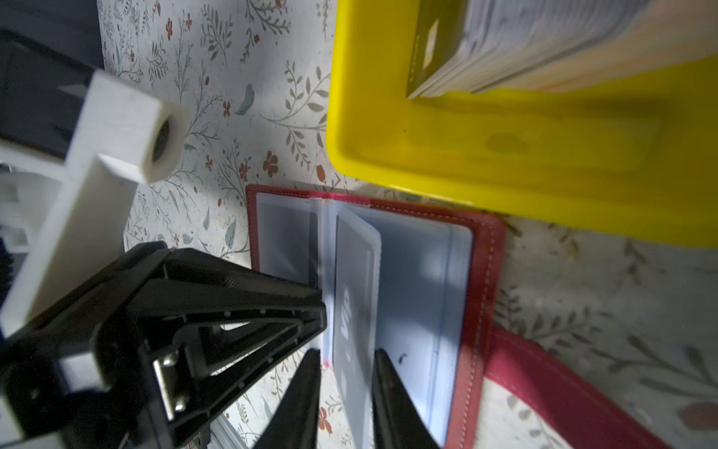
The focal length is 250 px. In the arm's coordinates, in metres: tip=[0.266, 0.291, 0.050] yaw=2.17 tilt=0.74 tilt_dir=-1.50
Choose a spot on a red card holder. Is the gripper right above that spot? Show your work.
Red card holder: pixel (481, 272)
Going straight down, the gripper lands at: (390, 328)
Gap right in the picture ≈ 0.036 m
Gap up in the picture ≈ 0.032 m
Picture right, in the arm's axes = (cos(yaw), sin(yaw)) = (cos(2.17), sin(2.17)) = (-0.564, 0.826)
Picture up, in the arm's axes = (-sin(yaw), cos(yaw)) = (-0.826, -0.564)
Move = gap right × picture right + gap up × picture up = 0.036 × (-0.564, 0.826) + 0.032 × (-0.826, -0.564) = (-0.047, 0.012) m
Goal = tip + move = (0.266, 0.291) + (-0.047, 0.012) = (0.219, 0.303) m
Distance to move = √((-0.047)² + 0.012²) = 0.049 m
Lined up (within 0.02 m)? 0.049 ≥ 0.02, so no
